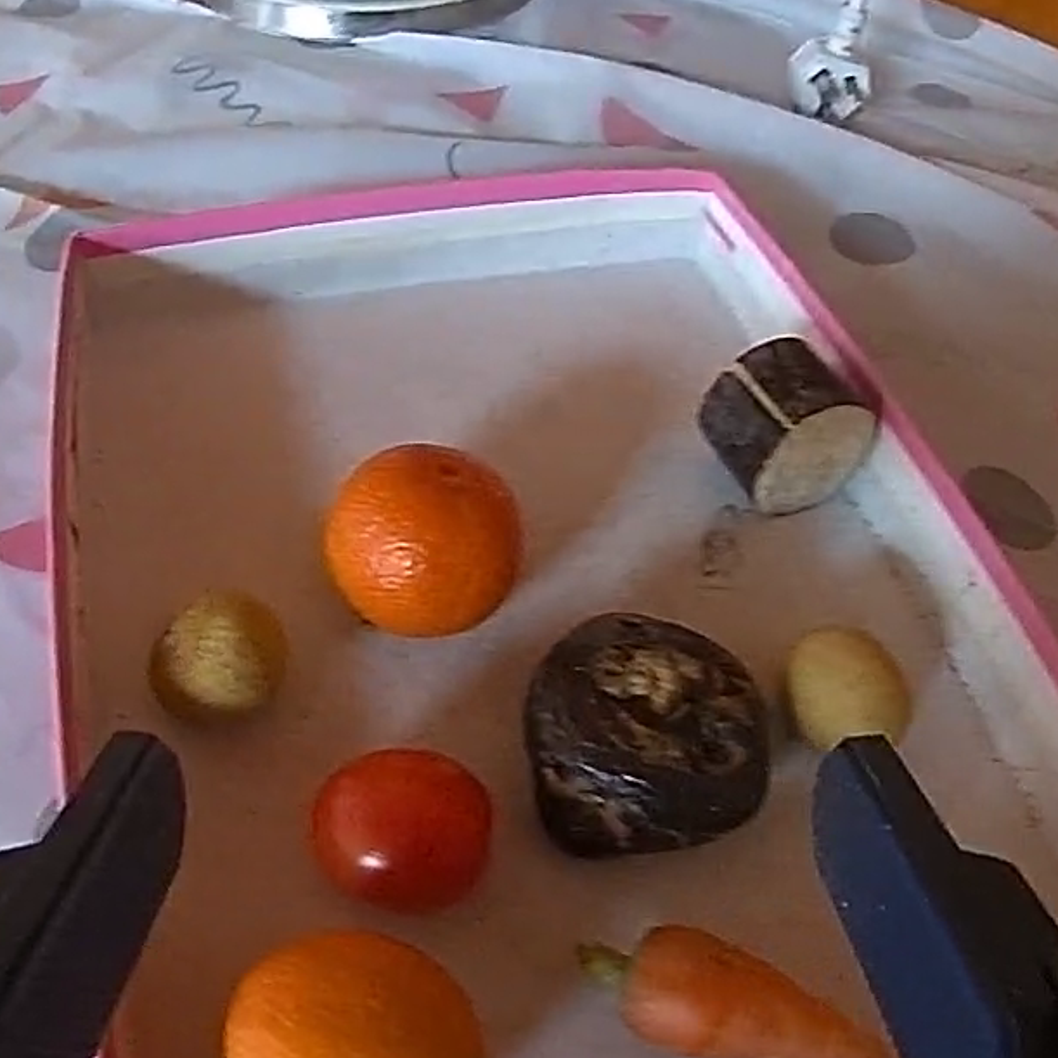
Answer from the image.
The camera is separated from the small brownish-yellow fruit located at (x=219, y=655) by 18.2 cm.
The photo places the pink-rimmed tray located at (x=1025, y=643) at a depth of 19.7 cm.
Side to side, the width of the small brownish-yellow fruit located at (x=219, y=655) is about 2.6 cm.
